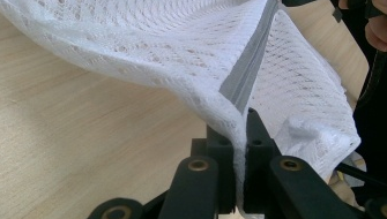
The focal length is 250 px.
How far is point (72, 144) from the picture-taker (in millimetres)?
127

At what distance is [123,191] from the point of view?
133 millimetres

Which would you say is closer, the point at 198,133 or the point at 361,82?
the point at 198,133

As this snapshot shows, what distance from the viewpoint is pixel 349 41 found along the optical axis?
468mm

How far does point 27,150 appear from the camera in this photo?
0.379 feet

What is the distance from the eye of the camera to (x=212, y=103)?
86 mm

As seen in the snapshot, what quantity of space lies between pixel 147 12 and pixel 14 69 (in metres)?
0.088

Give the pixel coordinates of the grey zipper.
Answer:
(247, 69)

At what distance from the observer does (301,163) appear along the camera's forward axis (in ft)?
0.237

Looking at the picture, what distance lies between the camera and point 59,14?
108 mm

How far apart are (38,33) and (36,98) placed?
1.69 inches

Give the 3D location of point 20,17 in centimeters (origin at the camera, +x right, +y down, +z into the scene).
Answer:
(-6.2, -3.3, 9.3)

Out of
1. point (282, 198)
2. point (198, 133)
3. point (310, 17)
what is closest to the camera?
point (282, 198)

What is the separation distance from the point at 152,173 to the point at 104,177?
1.03 inches

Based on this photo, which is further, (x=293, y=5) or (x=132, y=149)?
(x=293, y=5)

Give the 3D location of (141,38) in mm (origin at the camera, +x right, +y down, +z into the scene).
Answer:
(-30, -42, 149)

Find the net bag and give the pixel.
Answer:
(152,35)

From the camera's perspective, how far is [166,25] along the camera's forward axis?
0.179 meters

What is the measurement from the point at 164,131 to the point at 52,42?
8.3 centimetres
